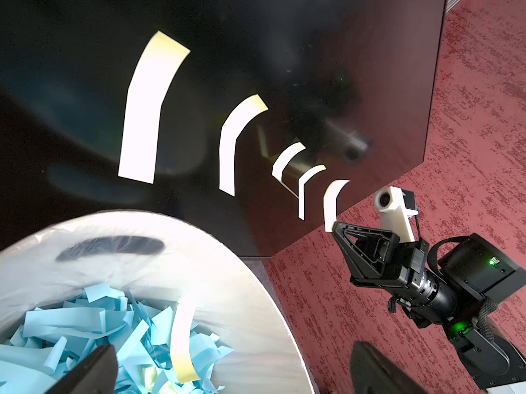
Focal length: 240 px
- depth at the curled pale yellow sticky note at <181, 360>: 0.224 m
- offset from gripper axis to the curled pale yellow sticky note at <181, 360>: 0.048 m left, then 0.124 m down
